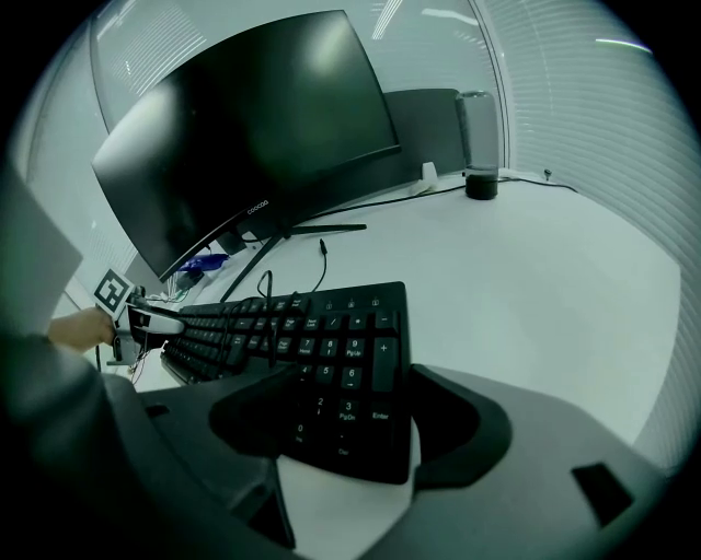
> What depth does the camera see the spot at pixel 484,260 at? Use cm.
That's 16.0 centimetres.
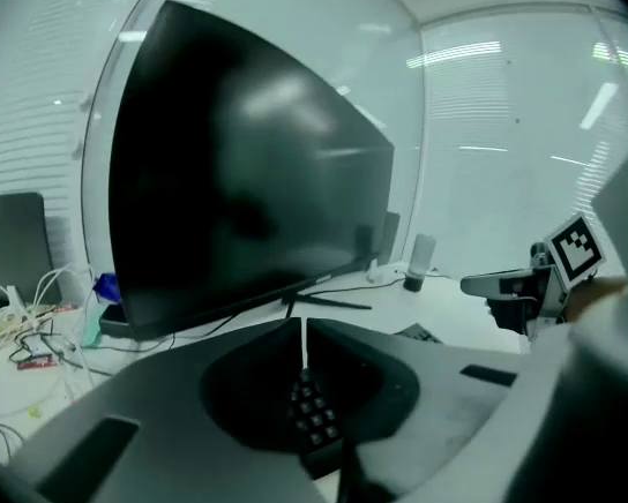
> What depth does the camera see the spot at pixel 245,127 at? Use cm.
That's 15.6 centimetres.
